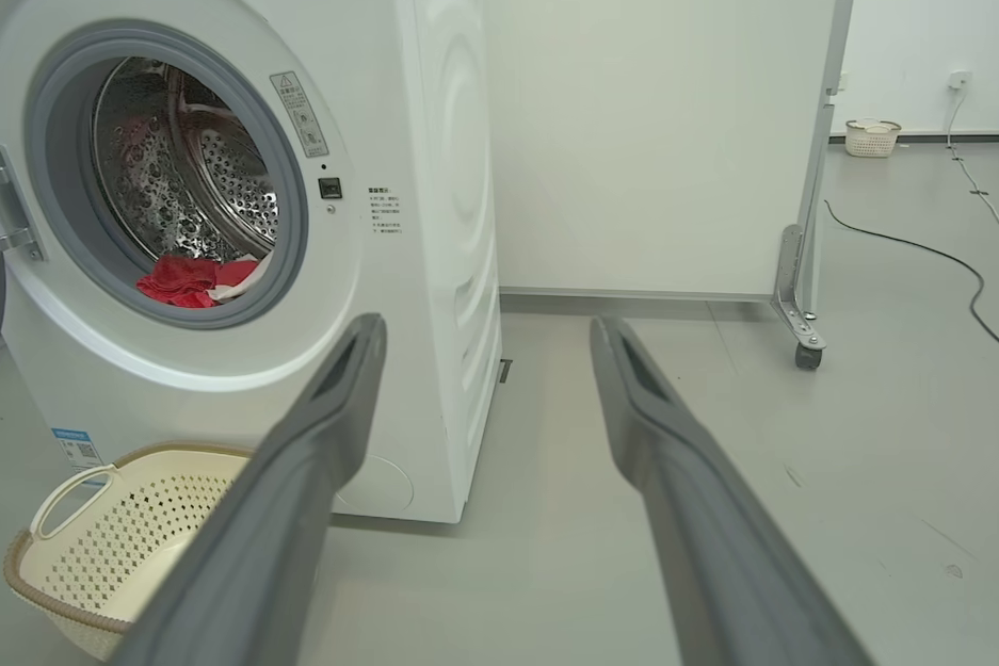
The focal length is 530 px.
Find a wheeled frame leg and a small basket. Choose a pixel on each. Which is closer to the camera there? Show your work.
Wheeled frame leg: pixel (792, 238), depth ≈ 100.8 cm
Small basket: pixel (86, 571), depth ≈ 57.4 cm
Compare the depths: 57.4 < 100.8
Closer: small basket
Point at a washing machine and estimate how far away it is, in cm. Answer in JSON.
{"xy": [300, 65], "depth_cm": 45.4}
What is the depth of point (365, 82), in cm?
44.1
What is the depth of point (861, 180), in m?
1.964
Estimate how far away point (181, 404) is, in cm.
64.5
